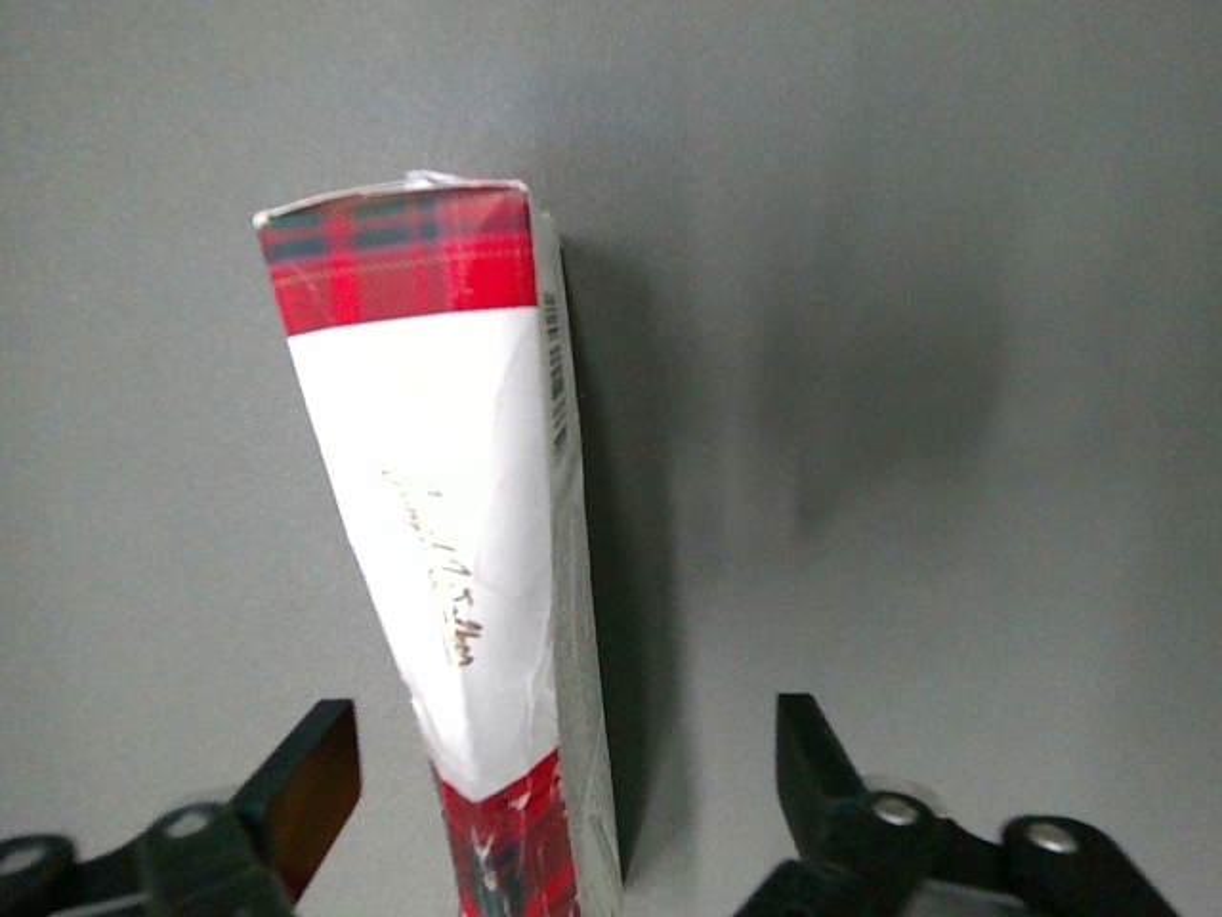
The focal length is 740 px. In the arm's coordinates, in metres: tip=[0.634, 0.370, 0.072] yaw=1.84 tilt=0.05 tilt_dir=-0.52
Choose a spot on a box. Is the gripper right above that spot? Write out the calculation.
Box: at (459, 554)
Where the gripper would land: (561, 705)
Offset right in the image ≈ -0.011 m
Offset up in the image ≈ 0.047 m
Image right, in the arm's axes = (cos(yaw), sin(yaw)) = (cos(1.84), sin(1.84)) = (-0.266, 0.964)
Image up, in the arm's axes = (-sin(yaw), cos(yaw)) = (-0.964, -0.266)
Move = offset right * image right + offset up * image up = -0.011 * (-0.266, 0.964) + 0.047 * (-0.964, -0.266) = (-0.042, -0.023) m
New position = tip + move = (0.634, 0.370) + (-0.042, -0.023) = (0.592, 0.347) m
Distance to move = sqrt((-0.042)^2 + (-0.023)^2) = 0.048 m
Lined up (within 0.02 m)? 0.048 >= 0.02, so no
